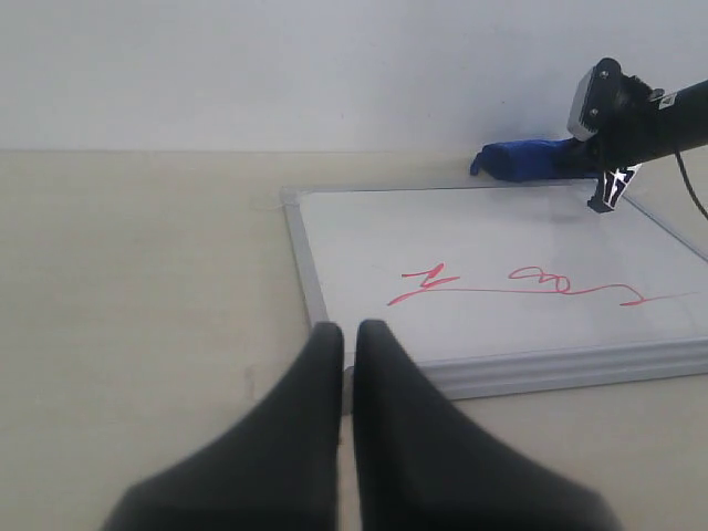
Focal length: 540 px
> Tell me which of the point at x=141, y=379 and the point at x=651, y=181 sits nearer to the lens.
the point at x=141, y=379
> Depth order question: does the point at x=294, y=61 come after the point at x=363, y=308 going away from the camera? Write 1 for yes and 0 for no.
1
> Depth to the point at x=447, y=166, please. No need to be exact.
697 mm
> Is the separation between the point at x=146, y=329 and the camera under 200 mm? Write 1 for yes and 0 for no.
0
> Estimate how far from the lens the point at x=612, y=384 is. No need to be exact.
377 mm
